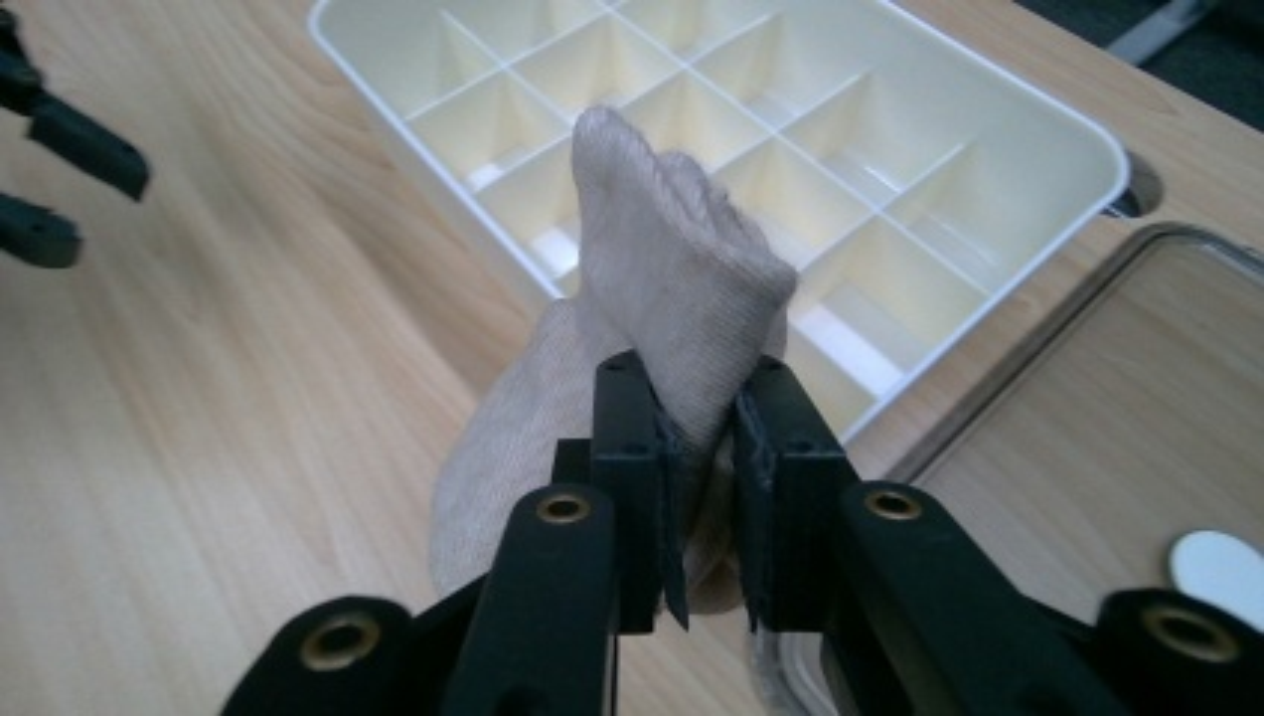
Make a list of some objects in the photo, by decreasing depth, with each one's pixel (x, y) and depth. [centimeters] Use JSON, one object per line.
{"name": "white plastic compartment tray", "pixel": [910, 183], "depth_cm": 26.5}
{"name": "clear plastic tray", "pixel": [1128, 425], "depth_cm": 26.1}

